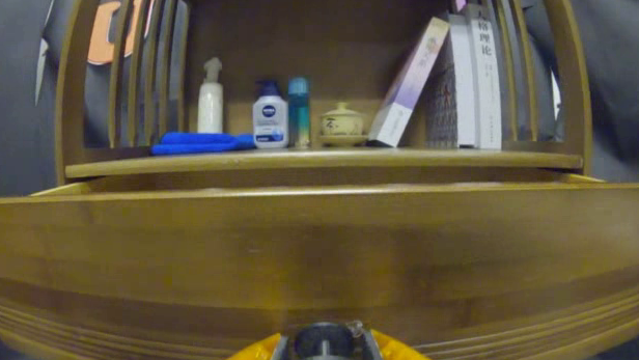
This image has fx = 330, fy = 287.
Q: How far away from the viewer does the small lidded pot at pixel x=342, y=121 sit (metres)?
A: 0.542
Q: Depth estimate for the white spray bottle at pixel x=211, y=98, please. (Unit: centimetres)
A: 56.7
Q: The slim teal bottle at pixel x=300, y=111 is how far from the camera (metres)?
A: 0.593
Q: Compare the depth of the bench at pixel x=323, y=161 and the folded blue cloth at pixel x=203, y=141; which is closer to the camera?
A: bench
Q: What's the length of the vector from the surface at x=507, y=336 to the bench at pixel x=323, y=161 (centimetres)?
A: 20.5
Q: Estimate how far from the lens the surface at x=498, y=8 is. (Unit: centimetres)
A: 38.8
